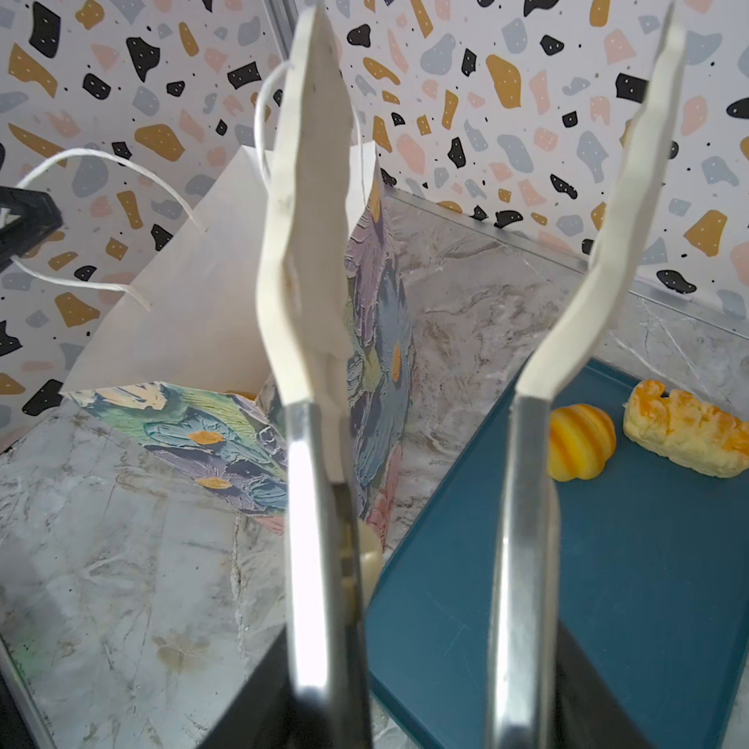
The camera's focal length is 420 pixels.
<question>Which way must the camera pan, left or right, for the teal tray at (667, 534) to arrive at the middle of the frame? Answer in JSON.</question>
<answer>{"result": "right"}</answer>
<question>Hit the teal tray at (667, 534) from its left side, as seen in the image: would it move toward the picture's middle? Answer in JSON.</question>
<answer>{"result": "no"}</answer>
